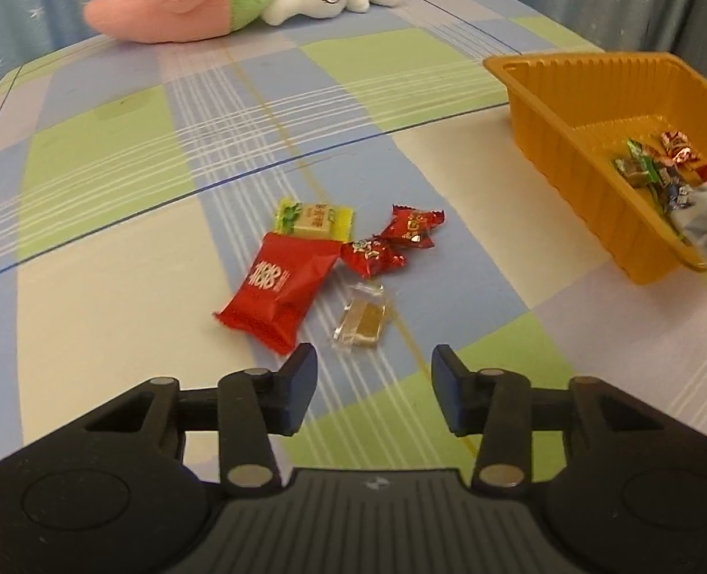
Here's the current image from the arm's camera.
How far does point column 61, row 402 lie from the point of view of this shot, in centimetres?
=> 19.2 centimetres
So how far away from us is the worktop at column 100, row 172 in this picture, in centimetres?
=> 29.1 centimetres
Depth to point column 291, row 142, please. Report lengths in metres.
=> 0.309 metres
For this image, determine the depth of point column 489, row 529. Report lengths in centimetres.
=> 5.1 centimetres
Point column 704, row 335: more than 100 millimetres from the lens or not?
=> yep
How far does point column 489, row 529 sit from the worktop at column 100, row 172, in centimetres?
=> 34.8 centimetres
